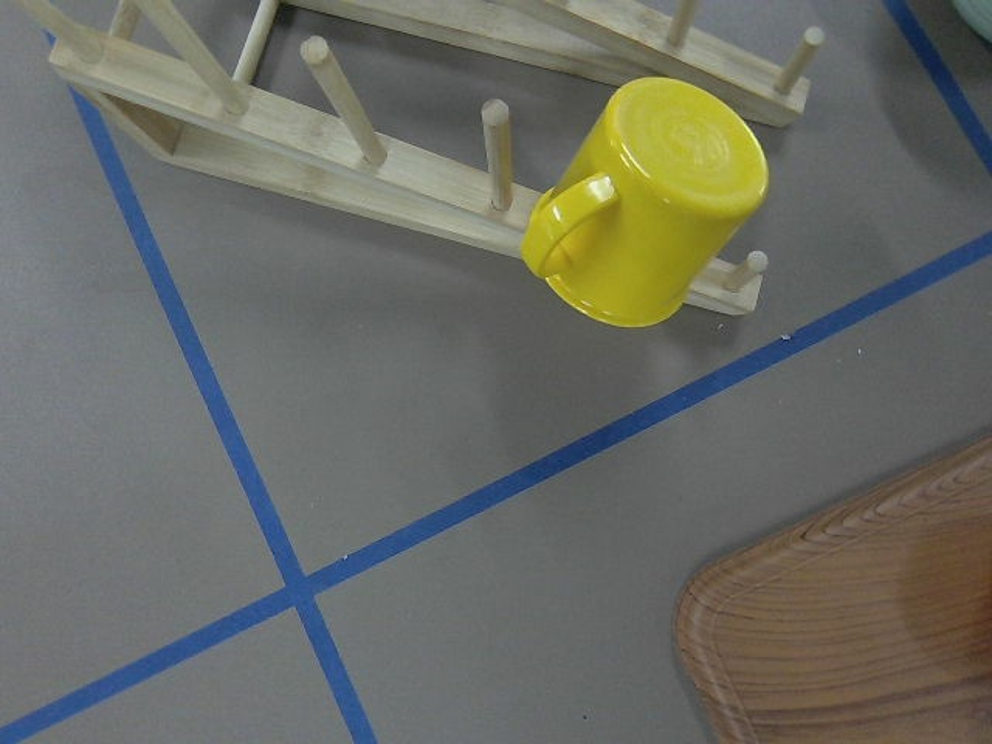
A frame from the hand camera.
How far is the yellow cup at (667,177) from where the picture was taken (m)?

Roughly 0.245 meters.

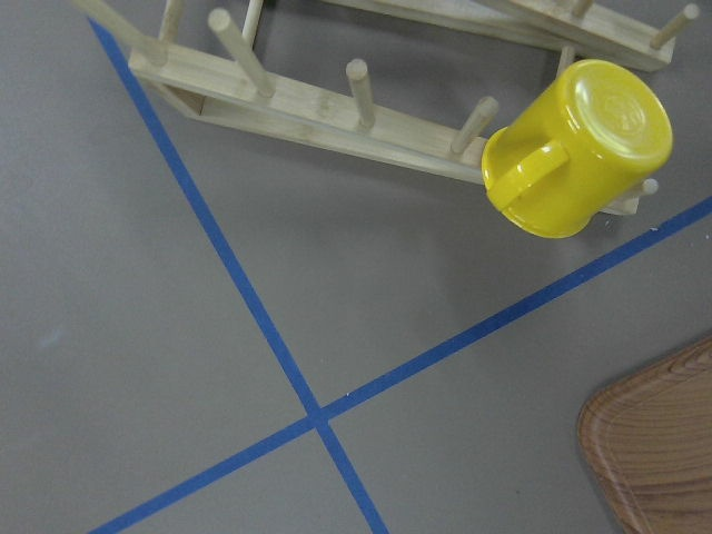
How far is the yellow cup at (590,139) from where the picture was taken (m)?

Roughly 0.234 meters.

